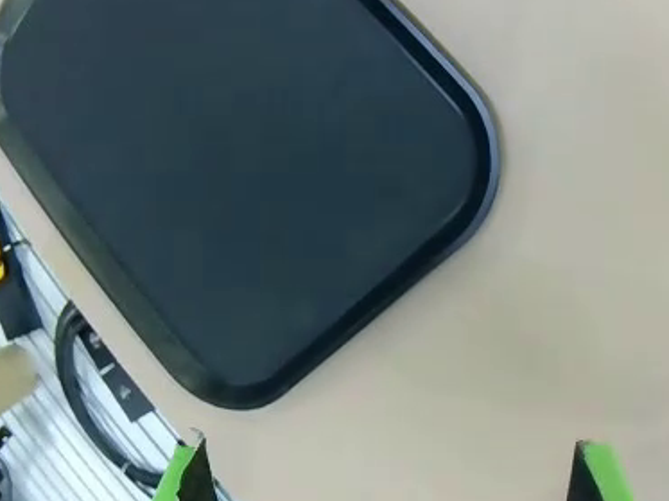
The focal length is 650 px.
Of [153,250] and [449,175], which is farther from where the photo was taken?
[153,250]

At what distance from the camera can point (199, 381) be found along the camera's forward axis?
16.37 inches

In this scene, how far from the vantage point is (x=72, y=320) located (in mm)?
652

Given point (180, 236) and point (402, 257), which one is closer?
point (402, 257)

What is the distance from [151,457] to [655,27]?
0.619 meters

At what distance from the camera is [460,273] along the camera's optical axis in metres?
0.347

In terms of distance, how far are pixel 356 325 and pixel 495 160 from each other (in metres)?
0.120

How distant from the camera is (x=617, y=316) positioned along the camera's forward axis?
32.0 cm

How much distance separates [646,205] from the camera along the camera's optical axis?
0.302 meters

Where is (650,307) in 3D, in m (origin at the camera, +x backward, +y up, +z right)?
(-0.312, -0.029, 0.165)

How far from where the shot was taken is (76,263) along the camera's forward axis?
44.5 centimetres

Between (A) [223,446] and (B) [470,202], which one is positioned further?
(A) [223,446]

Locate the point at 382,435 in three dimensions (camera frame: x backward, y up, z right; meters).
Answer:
(-0.387, -0.113, 0.029)

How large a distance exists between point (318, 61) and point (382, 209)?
0.088m

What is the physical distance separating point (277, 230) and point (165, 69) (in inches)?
4.84

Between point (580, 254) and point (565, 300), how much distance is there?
0.087ft

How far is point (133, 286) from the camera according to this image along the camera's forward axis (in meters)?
0.428

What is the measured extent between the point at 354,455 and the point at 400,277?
0.415 ft

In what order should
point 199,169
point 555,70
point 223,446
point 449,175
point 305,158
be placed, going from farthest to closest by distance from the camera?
point 223,446 > point 199,169 > point 305,158 > point 449,175 > point 555,70

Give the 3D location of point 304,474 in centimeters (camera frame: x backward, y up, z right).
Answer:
(-41.5, -14.9, -2.1)

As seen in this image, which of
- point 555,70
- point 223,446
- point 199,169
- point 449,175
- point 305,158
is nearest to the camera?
point 555,70

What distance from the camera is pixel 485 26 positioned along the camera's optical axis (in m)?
0.313

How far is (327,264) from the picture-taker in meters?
0.369
